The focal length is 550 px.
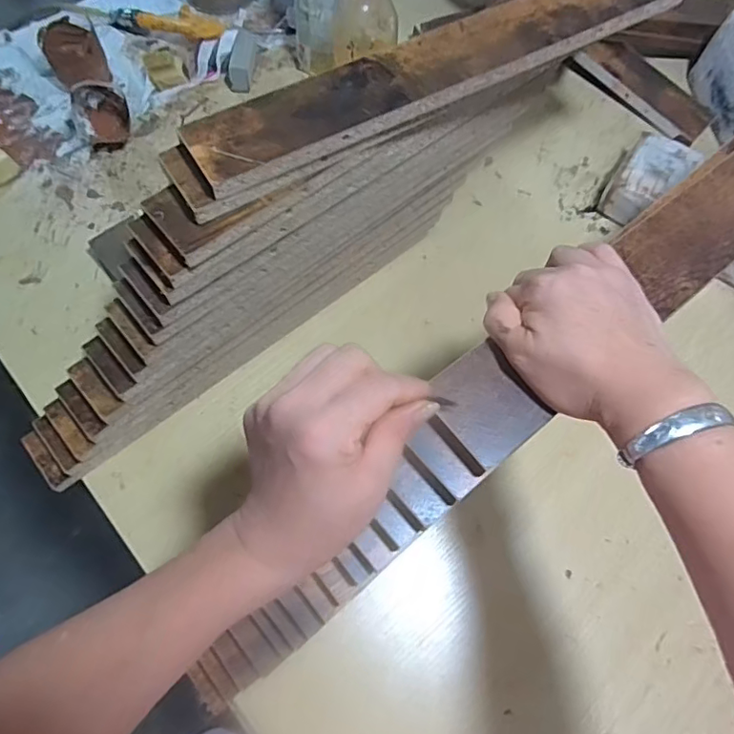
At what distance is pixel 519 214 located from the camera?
676 millimetres

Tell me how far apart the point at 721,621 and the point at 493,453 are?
0.13 m

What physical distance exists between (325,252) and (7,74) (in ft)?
1.81

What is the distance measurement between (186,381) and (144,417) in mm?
51

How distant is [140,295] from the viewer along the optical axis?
1.397ft

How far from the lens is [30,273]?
595 mm

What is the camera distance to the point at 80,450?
480mm

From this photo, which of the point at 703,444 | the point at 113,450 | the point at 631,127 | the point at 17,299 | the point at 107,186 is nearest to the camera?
the point at 703,444

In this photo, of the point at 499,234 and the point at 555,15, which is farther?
the point at 499,234

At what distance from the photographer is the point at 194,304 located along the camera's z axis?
1.421 ft

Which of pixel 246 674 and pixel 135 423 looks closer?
pixel 246 674

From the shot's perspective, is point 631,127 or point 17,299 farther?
point 631,127

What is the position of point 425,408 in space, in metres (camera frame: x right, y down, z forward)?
(0.032, 0.023, 0.301)

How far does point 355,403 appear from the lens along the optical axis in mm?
264

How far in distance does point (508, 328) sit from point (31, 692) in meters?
0.30

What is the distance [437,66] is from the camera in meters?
0.43

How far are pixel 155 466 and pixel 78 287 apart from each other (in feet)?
0.72

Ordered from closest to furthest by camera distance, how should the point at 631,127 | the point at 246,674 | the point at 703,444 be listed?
the point at 703,444, the point at 246,674, the point at 631,127

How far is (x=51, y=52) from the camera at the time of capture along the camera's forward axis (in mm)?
682

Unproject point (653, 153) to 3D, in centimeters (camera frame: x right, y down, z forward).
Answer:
(33.6, -25.1, 64.4)

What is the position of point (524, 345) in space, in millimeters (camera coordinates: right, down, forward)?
(88, -12, 309)

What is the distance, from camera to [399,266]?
63.1 cm

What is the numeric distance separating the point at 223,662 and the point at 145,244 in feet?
1.06
